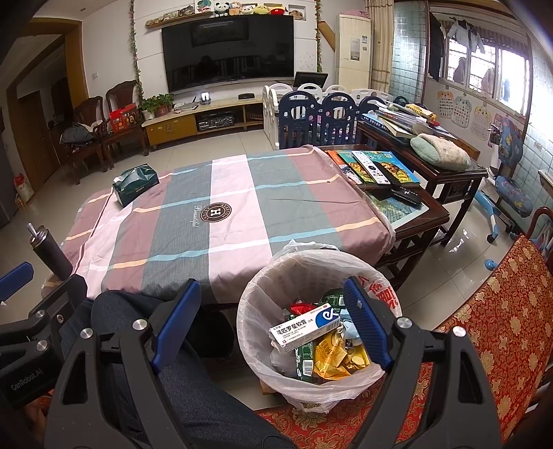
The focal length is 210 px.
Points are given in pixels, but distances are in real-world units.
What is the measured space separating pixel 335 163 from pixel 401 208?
0.272 metres

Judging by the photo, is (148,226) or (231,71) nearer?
(148,226)

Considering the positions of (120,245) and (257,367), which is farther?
(120,245)

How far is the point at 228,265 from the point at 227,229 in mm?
104

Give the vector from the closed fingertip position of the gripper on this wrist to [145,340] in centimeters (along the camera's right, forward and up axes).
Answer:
(-5.4, -6.3, -1.1)

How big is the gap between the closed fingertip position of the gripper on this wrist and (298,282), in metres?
0.307

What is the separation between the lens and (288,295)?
428 millimetres

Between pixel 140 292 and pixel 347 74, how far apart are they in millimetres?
3025

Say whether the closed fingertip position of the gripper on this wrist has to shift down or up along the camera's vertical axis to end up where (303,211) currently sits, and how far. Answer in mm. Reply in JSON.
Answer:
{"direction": "up", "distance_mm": 67}

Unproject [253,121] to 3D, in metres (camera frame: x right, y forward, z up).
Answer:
(-0.245, 2.377, 1.257)

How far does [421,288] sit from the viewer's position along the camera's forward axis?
81.3cm

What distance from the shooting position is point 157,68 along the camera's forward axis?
1837mm

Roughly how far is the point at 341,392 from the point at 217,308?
322 millimetres

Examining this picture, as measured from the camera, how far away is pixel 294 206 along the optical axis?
0.542 m

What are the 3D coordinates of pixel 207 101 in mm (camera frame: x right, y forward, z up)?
(-807, 2187, 1497)

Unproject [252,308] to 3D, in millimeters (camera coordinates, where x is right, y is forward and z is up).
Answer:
(-37, 346, -146)

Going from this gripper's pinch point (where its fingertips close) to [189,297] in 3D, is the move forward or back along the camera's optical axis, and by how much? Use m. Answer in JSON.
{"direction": "back", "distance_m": 0.026}

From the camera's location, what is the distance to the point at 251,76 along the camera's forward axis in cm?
227.1

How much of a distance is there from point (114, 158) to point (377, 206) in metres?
3.169

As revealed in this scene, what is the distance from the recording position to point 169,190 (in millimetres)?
623

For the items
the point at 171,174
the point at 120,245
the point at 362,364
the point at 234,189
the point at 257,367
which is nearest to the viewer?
the point at 257,367

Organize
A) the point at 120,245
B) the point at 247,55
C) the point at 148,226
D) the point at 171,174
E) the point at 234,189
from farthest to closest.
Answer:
the point at 247,55 → the point at 171,174 → the point at 234,189 → the point at 148,226 → the point at 120,245

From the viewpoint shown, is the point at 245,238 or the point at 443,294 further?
the point at 443,294

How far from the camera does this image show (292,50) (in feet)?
6.923

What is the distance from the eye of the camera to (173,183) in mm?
656

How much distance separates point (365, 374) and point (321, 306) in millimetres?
162

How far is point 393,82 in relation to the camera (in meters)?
2.196
